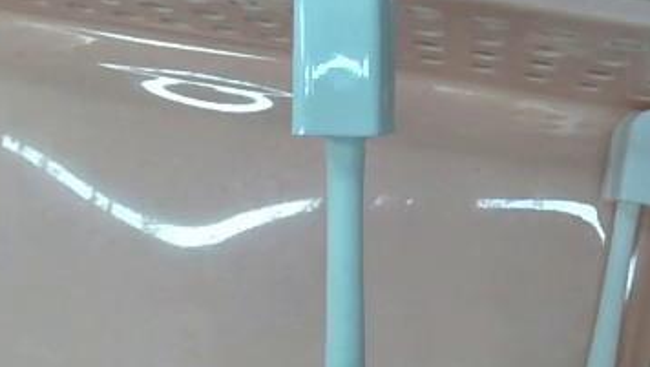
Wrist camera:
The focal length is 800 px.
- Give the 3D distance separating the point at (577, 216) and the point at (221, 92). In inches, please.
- 4.6 in
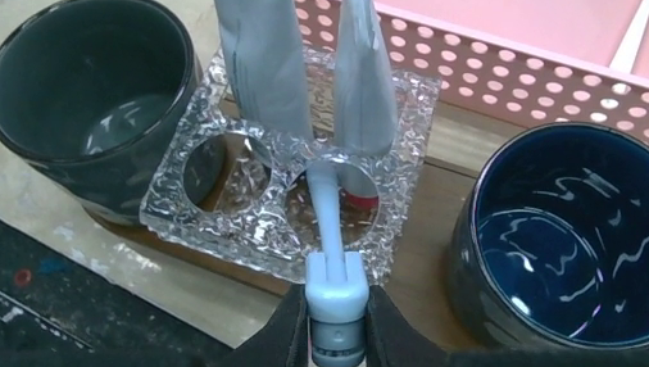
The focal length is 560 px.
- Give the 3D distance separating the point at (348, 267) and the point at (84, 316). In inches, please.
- 9.4 in
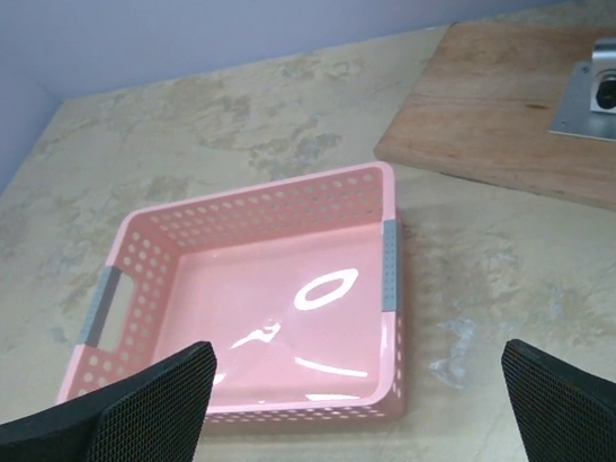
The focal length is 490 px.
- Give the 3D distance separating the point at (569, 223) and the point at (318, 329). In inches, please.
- 9.7 in
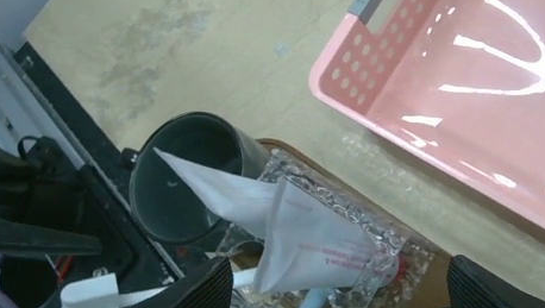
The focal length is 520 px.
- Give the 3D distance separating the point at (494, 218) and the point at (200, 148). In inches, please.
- 8.6 in
